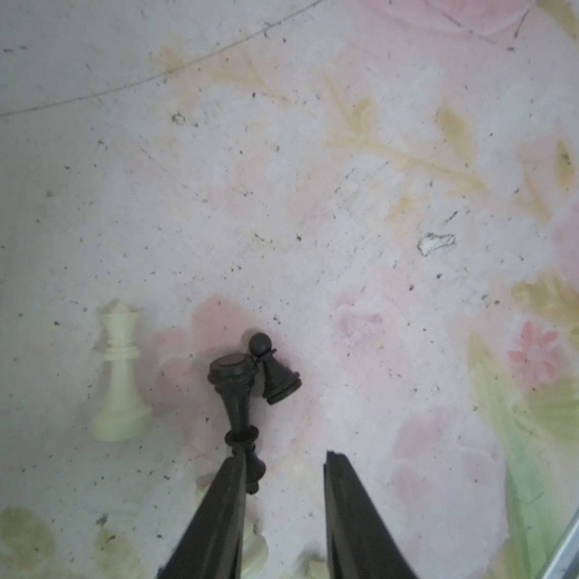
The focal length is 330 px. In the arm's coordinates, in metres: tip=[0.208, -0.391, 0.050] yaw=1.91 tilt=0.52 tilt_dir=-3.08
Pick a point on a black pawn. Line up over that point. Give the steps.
Black pawn: at (278, 376)
Spot straight below the gripper: (271, 425)
Gap right in the image ~ 0.001 m
Gap up in the image ~ 0.021 m
Image right, in the arm's axes = (cos(yaw), sin(yaw)) = (cos(1.91), sin(1.91)) = (-0.333, 0.943)
Image up, in the arm's axes = (-sin(yaw), cos(yaw)) = (-0.943, -0.333)
Move = gap right * image right + gap up * image up = 0.001 * (-0.333, 0.943) + 0.021 * (-0.943, -0.333) = (-0.020, -0.006) m
New position = tip + move = (0.208, -0.391) + (-0.020, -0.006) = (0.188, -0.397) m
Length of the move = sqrt((-0.020)**2 + (-0.006)**2) = 0.021 m
Lined up to begin with (within 0.02 m)? 0.021 >= 0.02, so no
